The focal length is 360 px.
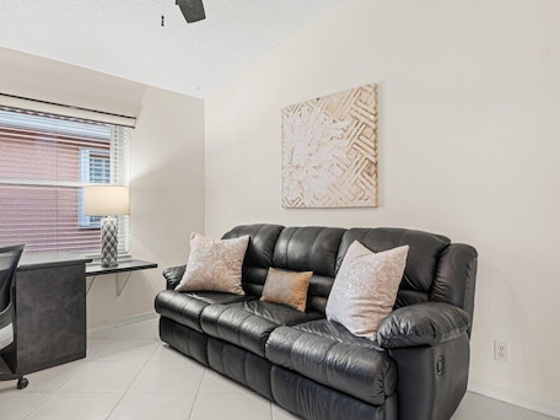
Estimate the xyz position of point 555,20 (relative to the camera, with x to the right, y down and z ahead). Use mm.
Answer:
(1549, -1080, 2223)

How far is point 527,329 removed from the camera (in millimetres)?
2310

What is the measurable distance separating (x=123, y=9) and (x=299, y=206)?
2154 mm

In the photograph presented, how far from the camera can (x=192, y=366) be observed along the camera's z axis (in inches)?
104

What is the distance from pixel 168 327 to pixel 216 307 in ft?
2.06

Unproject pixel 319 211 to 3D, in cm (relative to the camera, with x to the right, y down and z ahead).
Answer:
(34, 2, 324)

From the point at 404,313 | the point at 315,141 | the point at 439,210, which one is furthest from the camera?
the point at 315,141

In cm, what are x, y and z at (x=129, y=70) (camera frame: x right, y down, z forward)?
(-150, -138, 339)

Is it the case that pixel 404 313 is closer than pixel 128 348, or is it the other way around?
pixel 404 313

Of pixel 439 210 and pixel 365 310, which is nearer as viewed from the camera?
pixel 365 310

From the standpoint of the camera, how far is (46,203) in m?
3.06

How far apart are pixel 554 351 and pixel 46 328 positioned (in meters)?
3.30

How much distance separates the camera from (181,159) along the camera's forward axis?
404 cm

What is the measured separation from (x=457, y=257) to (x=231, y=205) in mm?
2420

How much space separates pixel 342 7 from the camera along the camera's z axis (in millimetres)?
3094

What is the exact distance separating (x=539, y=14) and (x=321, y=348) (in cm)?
230

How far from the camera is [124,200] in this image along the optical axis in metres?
3.17

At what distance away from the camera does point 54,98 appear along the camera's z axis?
9.97 feet

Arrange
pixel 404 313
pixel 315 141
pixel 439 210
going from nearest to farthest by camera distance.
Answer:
pixel 404 313 < pixel 439 210 < pixel 315 141

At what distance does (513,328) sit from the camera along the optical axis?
7.72 ft

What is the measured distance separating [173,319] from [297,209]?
1483 millimetres

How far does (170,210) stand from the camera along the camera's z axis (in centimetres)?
390
